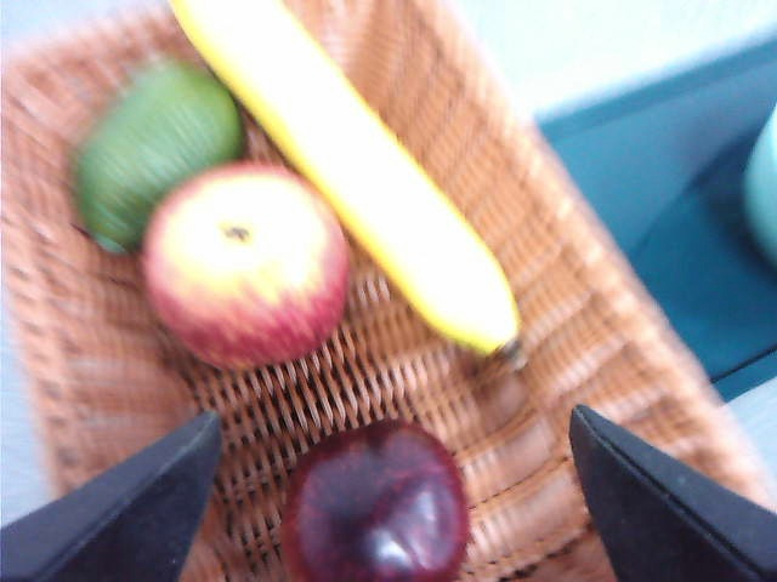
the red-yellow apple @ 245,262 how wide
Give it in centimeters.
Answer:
6.7
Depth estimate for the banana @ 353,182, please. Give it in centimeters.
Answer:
21.3
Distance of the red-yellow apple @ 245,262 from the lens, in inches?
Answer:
6.9
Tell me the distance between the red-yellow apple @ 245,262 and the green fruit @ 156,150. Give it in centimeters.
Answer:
6.9
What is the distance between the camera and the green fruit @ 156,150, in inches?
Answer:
8.2
